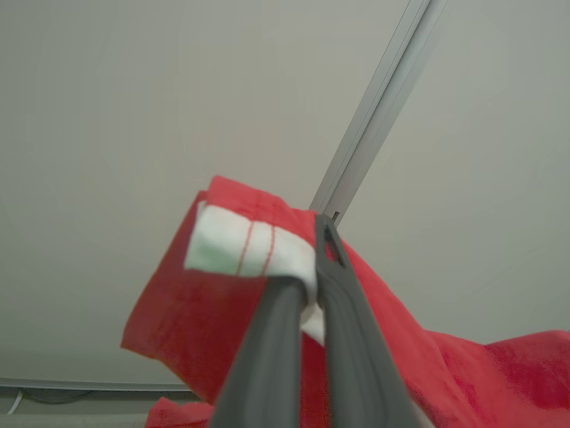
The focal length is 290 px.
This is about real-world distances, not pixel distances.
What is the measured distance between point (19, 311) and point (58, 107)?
0.991ft

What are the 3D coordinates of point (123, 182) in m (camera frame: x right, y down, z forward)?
(-0.203, -0.041, 0.389)

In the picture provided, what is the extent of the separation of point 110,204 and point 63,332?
9.08 inches

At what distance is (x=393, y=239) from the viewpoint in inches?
20.40

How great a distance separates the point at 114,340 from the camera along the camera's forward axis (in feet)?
1.62

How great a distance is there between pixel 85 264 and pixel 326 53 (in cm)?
43.2

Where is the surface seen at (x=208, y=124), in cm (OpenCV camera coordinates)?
(-9.6, -11.3, 37.7)

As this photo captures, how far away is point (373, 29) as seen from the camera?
36.0cm

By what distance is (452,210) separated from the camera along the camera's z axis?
517mm

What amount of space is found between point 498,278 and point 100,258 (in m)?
0.79

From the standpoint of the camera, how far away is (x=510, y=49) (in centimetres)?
40.4

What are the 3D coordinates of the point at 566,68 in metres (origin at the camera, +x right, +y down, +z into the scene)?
(0.493, -0.256, 0.435)

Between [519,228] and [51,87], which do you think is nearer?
[51,87]

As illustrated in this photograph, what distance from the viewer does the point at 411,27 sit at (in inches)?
14.51

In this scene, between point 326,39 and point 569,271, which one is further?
point 569,271

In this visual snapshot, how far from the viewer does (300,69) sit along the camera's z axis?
1.203ft

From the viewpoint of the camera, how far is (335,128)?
1.344 feet

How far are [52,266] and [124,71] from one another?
0.916ft

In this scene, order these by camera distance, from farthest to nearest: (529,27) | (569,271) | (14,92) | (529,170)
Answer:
(569,271) > (529,170) > (529,27) > (14,92)

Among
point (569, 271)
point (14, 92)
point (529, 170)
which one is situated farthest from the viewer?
point (569, 271)

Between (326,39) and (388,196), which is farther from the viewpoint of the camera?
(388,196)

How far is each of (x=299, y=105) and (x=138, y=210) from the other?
0.26 meters

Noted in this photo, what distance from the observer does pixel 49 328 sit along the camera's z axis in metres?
0.46
